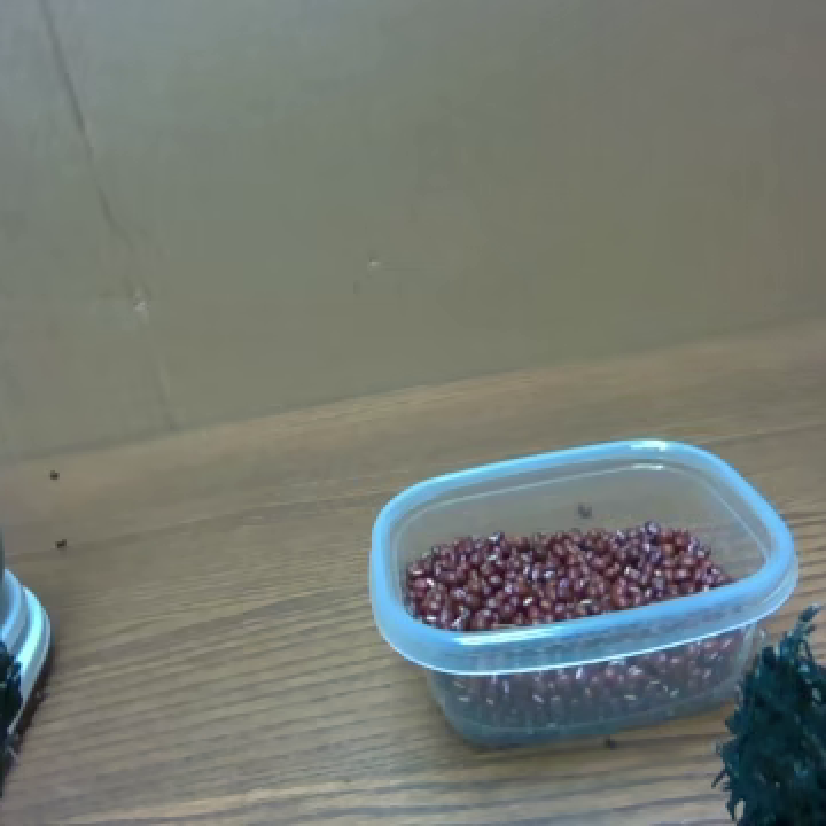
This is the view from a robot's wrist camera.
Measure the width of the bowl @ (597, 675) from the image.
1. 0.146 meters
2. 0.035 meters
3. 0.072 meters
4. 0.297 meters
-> 1
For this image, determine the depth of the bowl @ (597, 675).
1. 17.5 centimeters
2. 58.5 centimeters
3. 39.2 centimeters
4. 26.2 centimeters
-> 4
